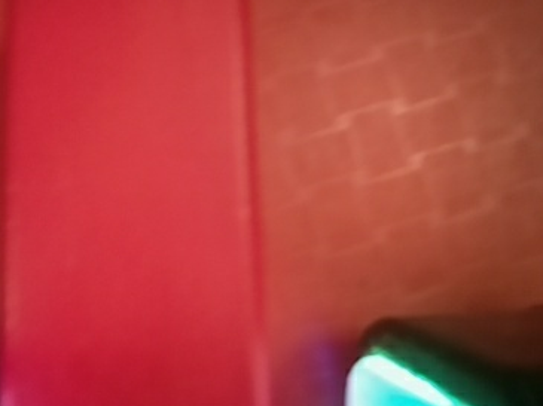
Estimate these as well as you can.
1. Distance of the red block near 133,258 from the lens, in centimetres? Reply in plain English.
That's 5.1 centimeters.
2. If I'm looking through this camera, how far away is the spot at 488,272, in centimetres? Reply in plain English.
Close to 6.8 centimeters.
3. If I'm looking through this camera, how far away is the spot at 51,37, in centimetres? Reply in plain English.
The depth is 5.4 centimeters.
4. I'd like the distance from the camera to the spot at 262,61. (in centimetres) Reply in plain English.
Approximately 6.8 centimeters.
